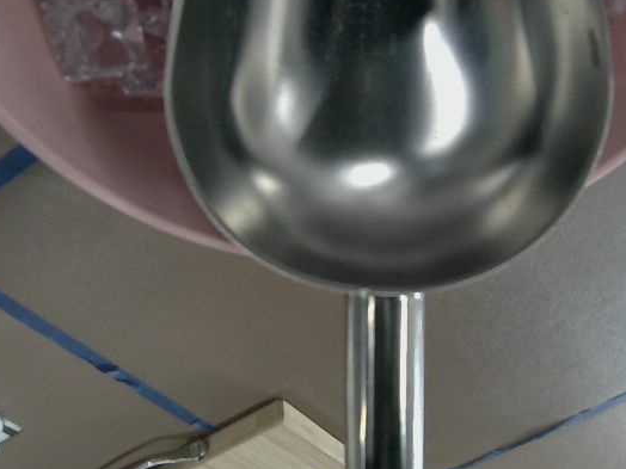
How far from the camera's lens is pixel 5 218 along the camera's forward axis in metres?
0.26

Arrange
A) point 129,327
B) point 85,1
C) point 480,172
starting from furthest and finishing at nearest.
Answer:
point 129,327
point 85,1
point 480,172

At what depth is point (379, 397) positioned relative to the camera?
0.363ft

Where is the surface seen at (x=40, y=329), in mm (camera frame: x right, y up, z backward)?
(-146, -51, -303)

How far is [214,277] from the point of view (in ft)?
0.96

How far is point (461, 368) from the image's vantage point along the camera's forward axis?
1.218 feet

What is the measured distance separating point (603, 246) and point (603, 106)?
0.23 metres

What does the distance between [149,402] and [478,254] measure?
296 millimetres

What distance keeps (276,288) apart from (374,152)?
195 mm

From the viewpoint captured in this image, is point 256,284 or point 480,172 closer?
point 480,172

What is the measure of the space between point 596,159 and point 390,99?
4.5 centimetres

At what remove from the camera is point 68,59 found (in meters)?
0.14

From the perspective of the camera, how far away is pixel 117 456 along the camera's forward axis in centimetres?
38.6

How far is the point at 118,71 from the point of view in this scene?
0.482 feet

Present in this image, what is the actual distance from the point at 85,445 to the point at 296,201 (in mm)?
330

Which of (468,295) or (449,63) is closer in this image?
(449,63)

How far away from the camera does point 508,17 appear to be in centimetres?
11.5

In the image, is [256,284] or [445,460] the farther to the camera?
[445,460]

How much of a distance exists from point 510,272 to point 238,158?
0.788 feet

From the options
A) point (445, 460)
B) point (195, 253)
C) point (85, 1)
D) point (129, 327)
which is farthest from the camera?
point (445, 460)

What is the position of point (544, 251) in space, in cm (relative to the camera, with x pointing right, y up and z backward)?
(13.1, -1.0, -30.9)

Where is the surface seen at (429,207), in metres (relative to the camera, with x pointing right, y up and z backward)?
(0.024, 0.006, -0.115)

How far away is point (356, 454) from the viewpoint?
114 millimetres
